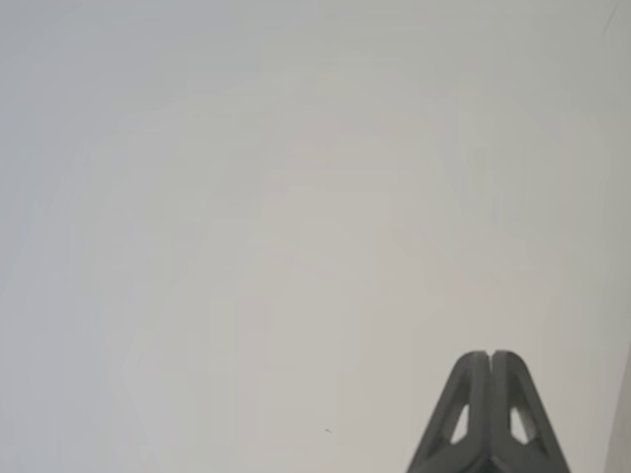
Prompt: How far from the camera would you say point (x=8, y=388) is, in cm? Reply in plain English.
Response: In camera coordinates, point (x=8, y=388) has a depth of 66.4 cm.

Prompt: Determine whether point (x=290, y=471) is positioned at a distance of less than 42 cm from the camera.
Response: No

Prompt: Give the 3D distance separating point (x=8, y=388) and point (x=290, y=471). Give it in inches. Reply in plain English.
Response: The Euclidean distance from point (x=8, y=388) to point (x=290, y=471) measures 11.4 in.

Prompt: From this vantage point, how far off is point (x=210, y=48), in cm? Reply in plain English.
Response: Measured from the camera, point (x=210, y=48) is 52.3 cm away.

